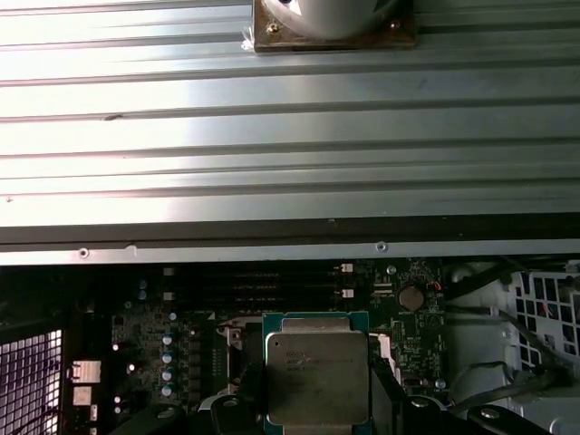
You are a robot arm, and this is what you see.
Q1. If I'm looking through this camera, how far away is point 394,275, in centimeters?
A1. 30.7 cm

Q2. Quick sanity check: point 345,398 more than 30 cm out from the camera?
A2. Nope

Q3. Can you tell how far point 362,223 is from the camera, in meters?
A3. 0.164 m

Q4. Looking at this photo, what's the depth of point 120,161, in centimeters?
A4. 35.5 cm

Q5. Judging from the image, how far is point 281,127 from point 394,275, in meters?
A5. 0.176 m

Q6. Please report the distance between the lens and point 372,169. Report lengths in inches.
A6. 13.5 in

